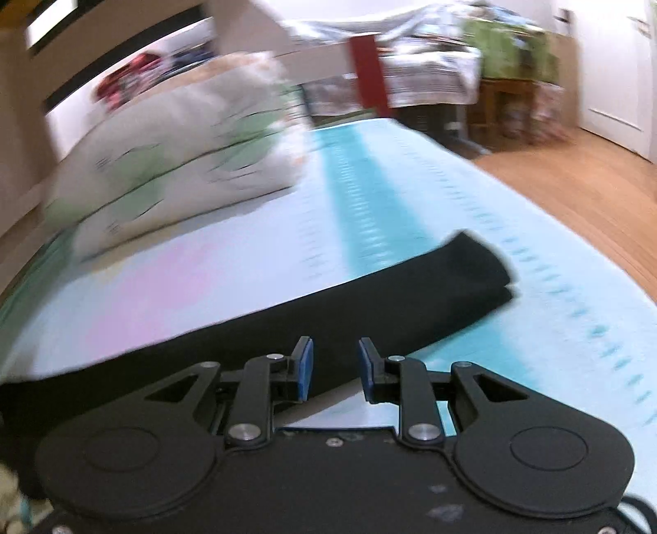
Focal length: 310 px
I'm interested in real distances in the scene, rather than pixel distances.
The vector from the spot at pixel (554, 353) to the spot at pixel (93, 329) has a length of 0.580 meters.
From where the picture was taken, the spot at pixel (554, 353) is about 0.200 meters away.
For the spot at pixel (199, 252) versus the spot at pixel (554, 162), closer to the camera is the spot at pixel (199, 252).
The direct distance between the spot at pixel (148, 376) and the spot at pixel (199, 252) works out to 0.241 meters.
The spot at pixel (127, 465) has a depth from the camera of 0.038 meters.
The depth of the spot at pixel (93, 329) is 0.356 meters.
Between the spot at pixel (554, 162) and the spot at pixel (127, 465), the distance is 1.876 meters.
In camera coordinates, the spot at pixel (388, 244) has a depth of 0.363 meters.
